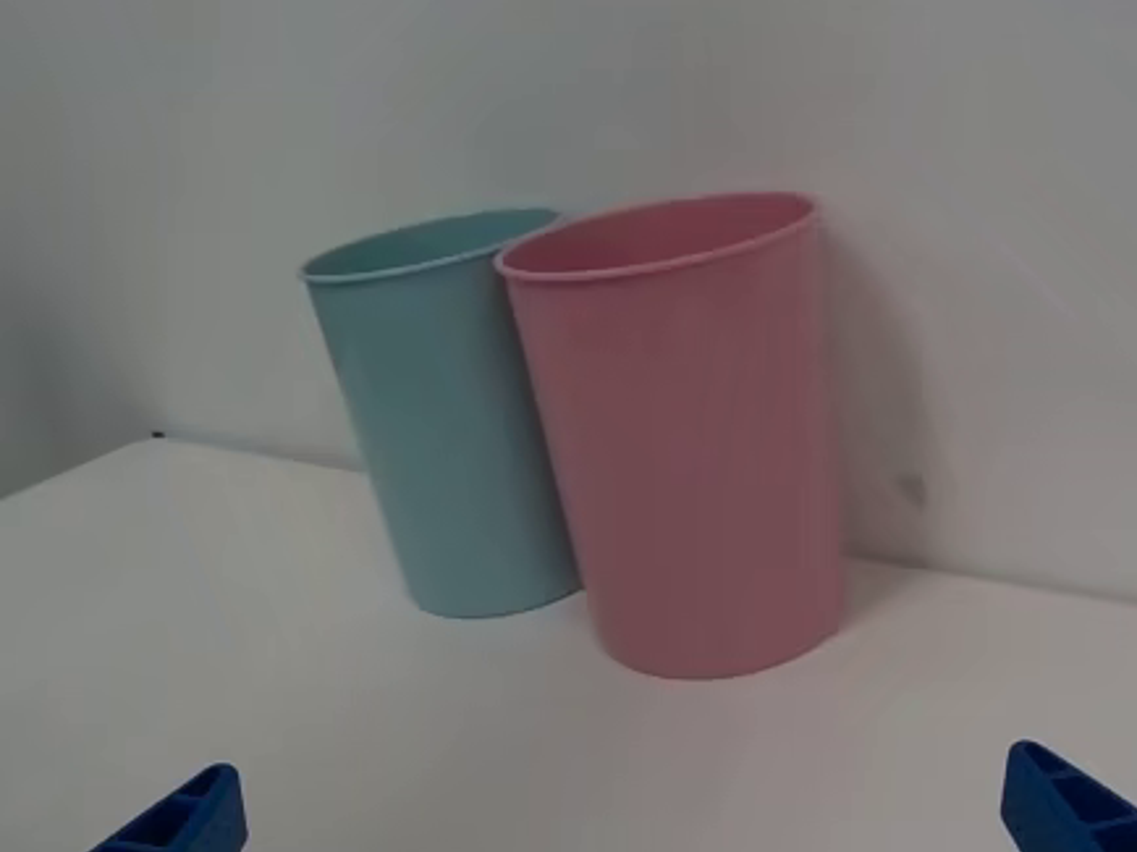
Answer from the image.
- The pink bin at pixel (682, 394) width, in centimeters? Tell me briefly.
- About 14.2 centimeters, judging by the image.
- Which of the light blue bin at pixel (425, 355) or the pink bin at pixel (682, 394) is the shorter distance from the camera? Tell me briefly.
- Going with the pink bin.
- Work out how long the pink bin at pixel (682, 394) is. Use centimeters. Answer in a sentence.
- I'd guess 26.7 centimeters.
